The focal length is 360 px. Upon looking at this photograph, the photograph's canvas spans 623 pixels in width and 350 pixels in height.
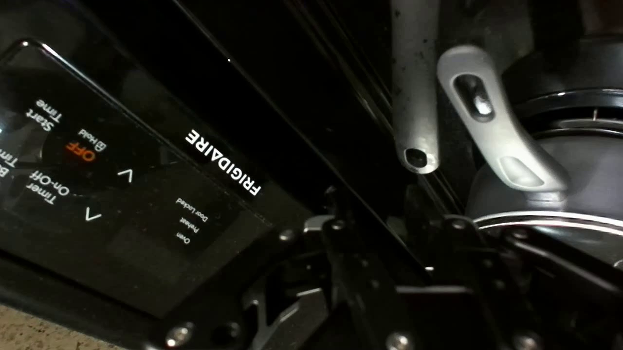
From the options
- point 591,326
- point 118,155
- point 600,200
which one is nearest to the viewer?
point 591,326

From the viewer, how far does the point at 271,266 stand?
103 mm

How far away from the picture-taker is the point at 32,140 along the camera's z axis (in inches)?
7.60

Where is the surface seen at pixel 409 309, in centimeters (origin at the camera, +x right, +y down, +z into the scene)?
(2.2, 3.1, 8.1)

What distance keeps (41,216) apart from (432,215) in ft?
0.742

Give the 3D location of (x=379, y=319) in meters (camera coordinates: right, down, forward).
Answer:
(0.014, 0.030, 0.074)

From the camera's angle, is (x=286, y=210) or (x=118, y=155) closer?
(x=118, y=155)

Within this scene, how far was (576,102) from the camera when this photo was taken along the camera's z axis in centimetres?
29.0

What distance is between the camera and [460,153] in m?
0.391

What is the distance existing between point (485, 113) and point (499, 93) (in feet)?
0.055

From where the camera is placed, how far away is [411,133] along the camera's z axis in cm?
23.8

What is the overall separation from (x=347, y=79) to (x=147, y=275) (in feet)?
0.792

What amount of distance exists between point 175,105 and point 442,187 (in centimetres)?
35.0

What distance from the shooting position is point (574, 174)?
0.282 m

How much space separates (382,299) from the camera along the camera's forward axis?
82 millimetres

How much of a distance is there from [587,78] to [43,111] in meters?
0.365

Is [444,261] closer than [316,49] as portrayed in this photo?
Yes

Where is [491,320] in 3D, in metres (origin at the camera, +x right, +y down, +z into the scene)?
(0.038, 0.031, 0.077)

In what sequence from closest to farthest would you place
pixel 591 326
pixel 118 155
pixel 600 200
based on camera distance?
pixel 591 326, pixel 118 155, pixel 600 200

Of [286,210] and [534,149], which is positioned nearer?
[534,149]

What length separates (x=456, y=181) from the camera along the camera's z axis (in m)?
0.439

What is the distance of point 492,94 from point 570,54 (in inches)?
5.24

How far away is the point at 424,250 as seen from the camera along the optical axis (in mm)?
141
